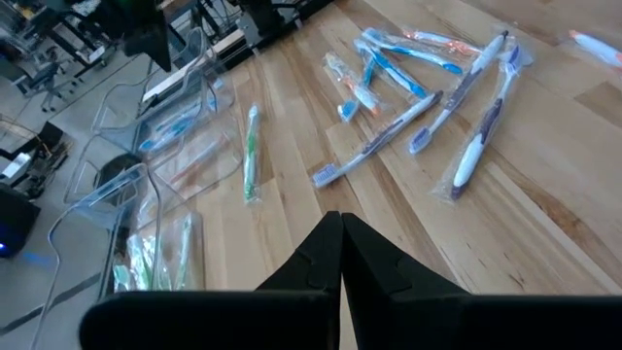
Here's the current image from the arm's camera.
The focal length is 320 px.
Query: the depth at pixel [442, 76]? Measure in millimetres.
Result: 387 millimetres.
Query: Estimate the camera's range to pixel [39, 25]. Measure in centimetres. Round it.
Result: 463 centimetres.
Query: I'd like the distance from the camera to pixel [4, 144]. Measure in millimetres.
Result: 3747 millimetres.
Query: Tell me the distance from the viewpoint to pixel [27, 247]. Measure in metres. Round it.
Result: 2.78 metres.
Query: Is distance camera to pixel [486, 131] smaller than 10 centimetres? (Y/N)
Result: N.
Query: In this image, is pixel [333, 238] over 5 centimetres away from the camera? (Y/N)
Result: Y.
